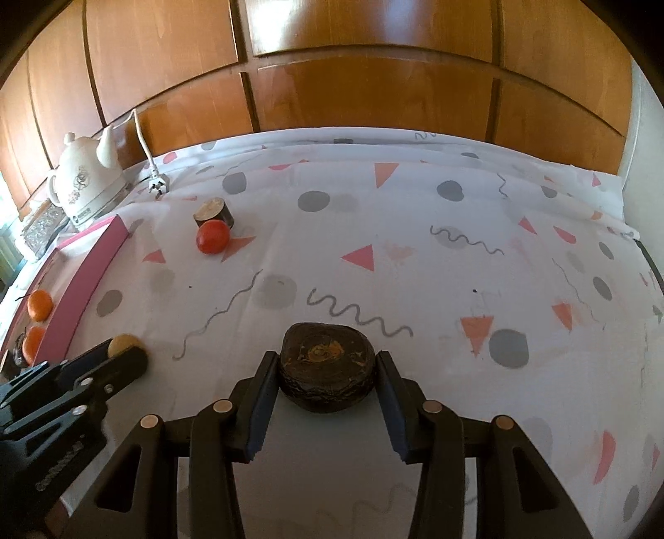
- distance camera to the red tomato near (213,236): 7.4 inches
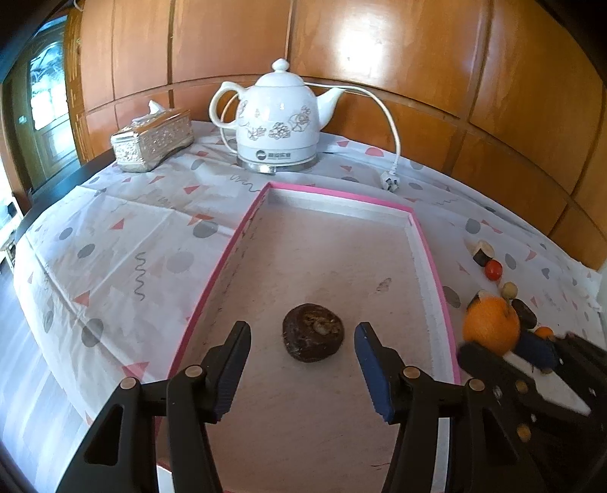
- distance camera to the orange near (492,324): 3.6 inches
